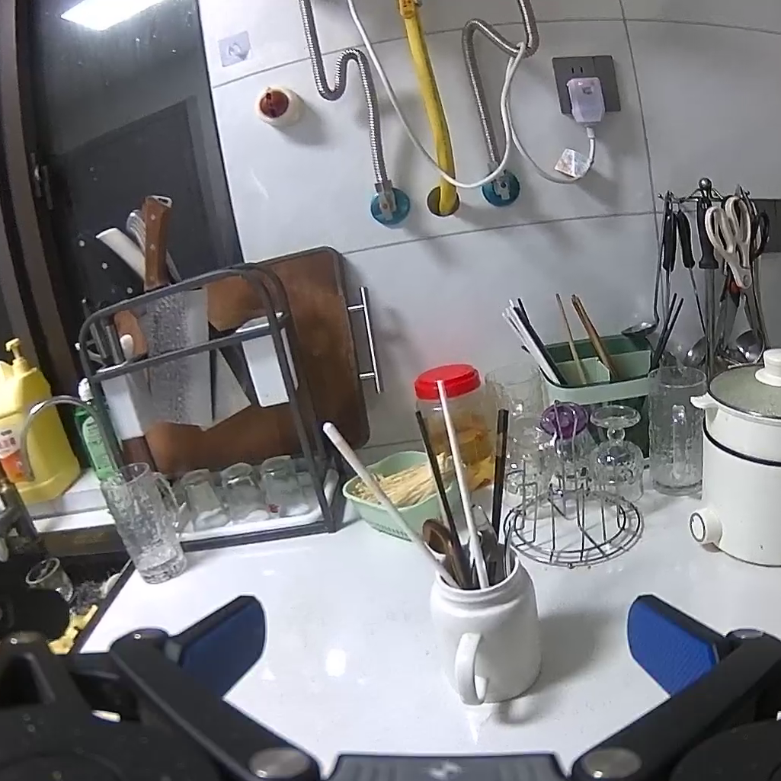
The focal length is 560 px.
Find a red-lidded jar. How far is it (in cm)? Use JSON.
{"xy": [465, 394], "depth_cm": 76.5}
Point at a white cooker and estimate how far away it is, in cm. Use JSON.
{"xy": [779, 497], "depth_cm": 49.6}
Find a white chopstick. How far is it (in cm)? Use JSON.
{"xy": [474, 542], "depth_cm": 45.0}
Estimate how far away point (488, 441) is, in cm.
80.7
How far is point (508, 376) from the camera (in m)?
0.774
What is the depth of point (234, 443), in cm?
81.3
